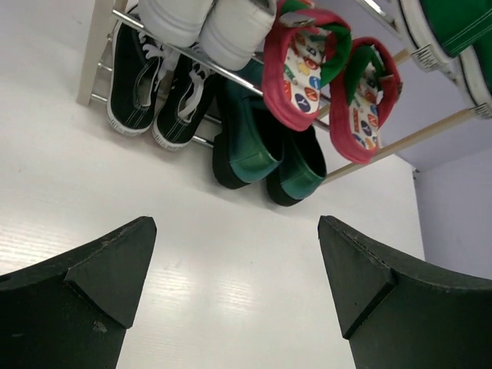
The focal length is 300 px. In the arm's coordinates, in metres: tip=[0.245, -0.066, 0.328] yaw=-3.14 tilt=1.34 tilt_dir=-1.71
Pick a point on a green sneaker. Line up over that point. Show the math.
Green sneaker: pixel (438, 28)
Going straight down, the gripper lands at: (115, 283)
Gap right in the image ≈ 0.173 m
Gap up in the image ≈ 0.192 m
Image right, in the arm's axes = (cos(yaw), sin(yaw)) = (cos(-3.14), sin(-3.14)) = (-1.000, -0.002)
Image up, in the arm's axes = (-sin(yaw), cos(yaw)) = (0.002, -1.000)
Move = gap right · image right + gap up · image up = 0.173 · (-1.000, -0.002) + 0.192 · (0.002, -1.000) = (-0.173, -0.192) m
Goal = tip + move = (0.245, -0.066) + (-0.173, -0.192) = (0.072, -0.258) m
Length of the move = √((-0.173)² + (-0.192)²) = 0.258 m
Lined up before moving (within 0.02 m)? 0.258 ≥ 0.02, so no
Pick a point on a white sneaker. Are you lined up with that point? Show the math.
White sneaker: pixel (174, 21)
Going straight down, the gripper lands at: (115, 283)
Gap right in the image ≈ -0.022 m, after correcting for the viewing angle (in raw pixels, the point is right of the landing spot)
Gap up in the image ≈ 0.238 m
Image right, in the arm's axes = (cos(yaw), sin(yaw)) = (cos(-3.14), sin(-3.14)) = (-1.000, -0.002)
Image up, in the arm's axes = (-sin(yaw), cos(yaw)) = (0.002, -1.000)
Move = gap right · image right + gap up · image up = -0.022 · (-1.000, -0.002) + 0.238 · (0.002, -1.000) = (0.022, -0.238) m
Goal = tip + move = (0.245, -0.066) + (0.022, -0.238) = (0.267, -0.304) m
Length of the move = √(0.022² + (-0.238)²) = 0.239 m
Lined up (within 0.02 m)? 0.239 ≥ 0.02, so no
